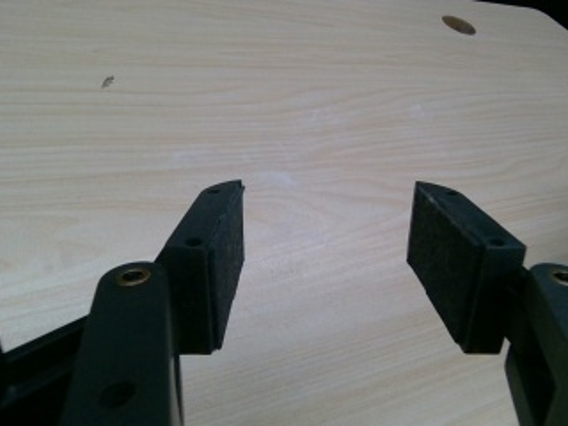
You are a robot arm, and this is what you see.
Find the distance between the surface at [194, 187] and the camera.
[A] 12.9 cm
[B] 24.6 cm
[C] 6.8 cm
[B]
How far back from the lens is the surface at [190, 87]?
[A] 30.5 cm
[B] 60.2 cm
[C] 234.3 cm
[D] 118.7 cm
[A]
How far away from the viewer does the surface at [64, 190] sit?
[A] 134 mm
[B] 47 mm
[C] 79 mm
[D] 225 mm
[D]
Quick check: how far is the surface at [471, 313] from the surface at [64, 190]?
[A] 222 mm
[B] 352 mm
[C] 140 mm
[A]
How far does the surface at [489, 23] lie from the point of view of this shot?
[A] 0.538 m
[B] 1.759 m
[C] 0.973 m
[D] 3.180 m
[A]
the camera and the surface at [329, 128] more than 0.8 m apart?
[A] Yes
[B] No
[B]
